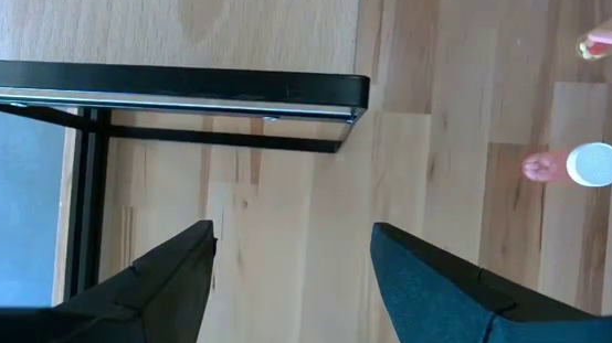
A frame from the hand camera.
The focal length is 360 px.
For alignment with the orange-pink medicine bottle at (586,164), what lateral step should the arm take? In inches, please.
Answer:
right: 7.1 inches
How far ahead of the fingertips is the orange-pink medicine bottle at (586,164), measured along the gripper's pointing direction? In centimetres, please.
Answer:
10.7 centimetres
